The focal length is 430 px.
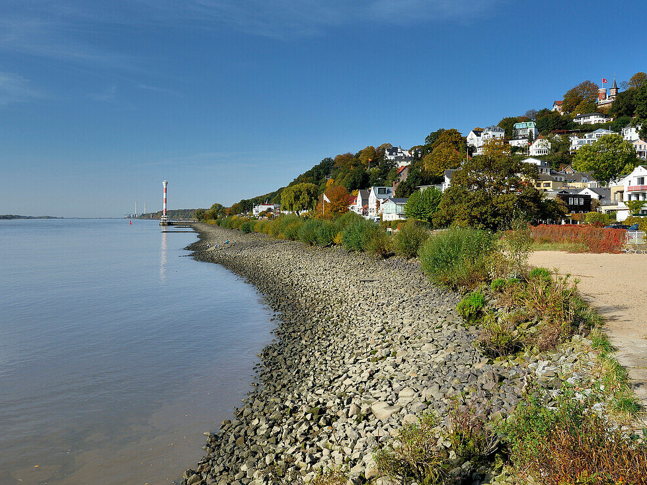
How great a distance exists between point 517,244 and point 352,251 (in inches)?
712

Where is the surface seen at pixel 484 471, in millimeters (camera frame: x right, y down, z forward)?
(1874, 2661, 4992)

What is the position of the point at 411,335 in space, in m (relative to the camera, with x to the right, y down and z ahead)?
(2.33, 2.48, 11.40)

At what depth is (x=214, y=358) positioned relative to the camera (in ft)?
44.3

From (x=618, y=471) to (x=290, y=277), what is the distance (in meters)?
24.3

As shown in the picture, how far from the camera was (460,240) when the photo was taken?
49.7 feet

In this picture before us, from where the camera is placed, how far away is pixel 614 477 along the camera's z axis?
11.9 feet

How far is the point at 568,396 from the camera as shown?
4.86 m

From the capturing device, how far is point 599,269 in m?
17.3

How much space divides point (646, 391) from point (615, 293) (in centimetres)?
773

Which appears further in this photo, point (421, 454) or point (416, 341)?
point (416, 341)

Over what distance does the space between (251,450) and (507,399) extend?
4294 millimetres

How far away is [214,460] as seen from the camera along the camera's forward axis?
745 centimetres

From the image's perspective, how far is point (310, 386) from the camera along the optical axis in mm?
9864

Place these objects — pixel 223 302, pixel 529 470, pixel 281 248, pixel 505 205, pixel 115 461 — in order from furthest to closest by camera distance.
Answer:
1. pixel 281 248
2. pixel 505 205
3. pixel 223 302
4. pixel 115 461
5. pixel 529 470

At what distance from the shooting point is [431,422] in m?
5.56

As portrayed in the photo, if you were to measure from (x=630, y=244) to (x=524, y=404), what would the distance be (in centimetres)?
2319

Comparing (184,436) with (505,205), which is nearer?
(184,436)

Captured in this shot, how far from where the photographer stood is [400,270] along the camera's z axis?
20.6 metres

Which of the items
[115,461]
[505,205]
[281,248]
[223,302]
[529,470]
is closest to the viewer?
[529,470]

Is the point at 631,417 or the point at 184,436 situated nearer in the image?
the point at 631,417

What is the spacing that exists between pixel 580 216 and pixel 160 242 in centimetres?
6340

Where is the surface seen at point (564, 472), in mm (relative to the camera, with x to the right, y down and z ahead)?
(2158, 2055, 3834)
